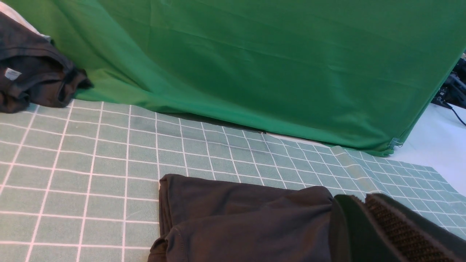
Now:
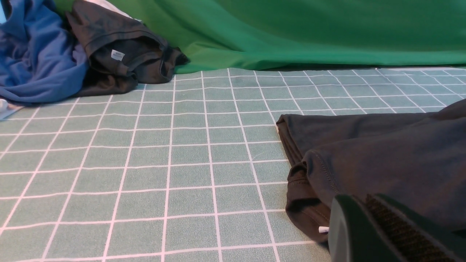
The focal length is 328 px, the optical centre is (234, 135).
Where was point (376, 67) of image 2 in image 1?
[262, 131]
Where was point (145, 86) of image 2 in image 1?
[37, 107]
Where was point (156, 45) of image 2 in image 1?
[59, 67]
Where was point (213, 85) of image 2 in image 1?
[110, 121]
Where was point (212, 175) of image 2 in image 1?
[82, 232]
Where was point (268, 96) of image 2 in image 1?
[161, 145]
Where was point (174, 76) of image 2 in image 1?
[73, 101]
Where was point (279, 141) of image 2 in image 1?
[157, 200]
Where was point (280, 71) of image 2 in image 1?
[180, 118]
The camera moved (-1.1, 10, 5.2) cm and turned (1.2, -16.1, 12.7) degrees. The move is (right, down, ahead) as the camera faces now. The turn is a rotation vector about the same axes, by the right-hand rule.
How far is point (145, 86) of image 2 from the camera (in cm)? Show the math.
Same point in image 1: (37, 107)
Lens distortion: small
With the camera's turn undone = (37, 107) rotated by (-1.2, 16.1, -12.7) degrees = (146, 146)
Shift in y = 146 - 86 = 60 px
Pixels from centre = 146 - 135 = 11 px
Depth = (focal length * move down - pixels from centre * move ahead) / shift = (328 * 10 - 11 * 5.2) / 60 = (3280 - 57.2) / 60 = 3222.8 / 60 = 53.7 cm
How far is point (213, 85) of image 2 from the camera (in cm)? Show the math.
Same point in image 1: (110, 121)
Lens distortion: small
With the camera's turn undone = (110, 121) rotated by (-1.2, 16.1, -12.7) degrees = (208, 145)
Shift in y = 145 - 85 = 60 px
Pixels from centre = 145 - 135 = 10 px
Depth = (focal length * move down - pixels from centre * move ahead) / shift = (328 * 10 - 10 * 5.2) / 60 = (3280 - 52) / 60 = 3228 / 60 = 53.8 cm
